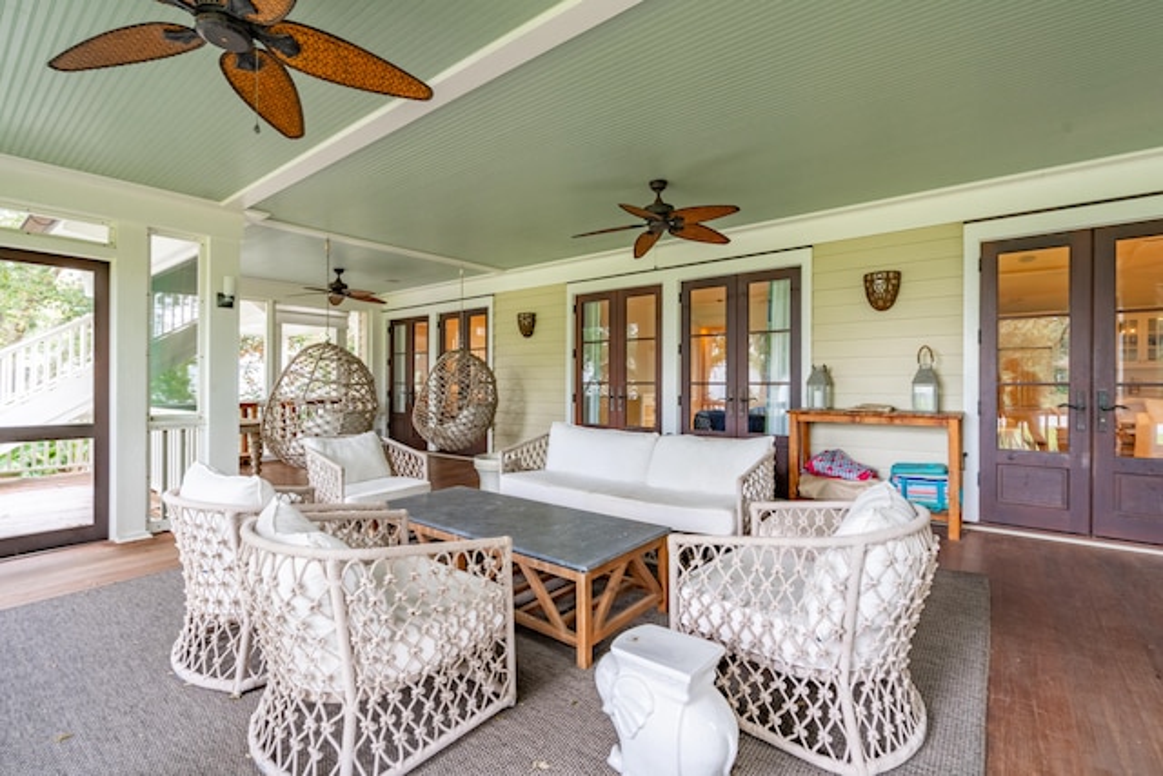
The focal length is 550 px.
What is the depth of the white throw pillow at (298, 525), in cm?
178.4
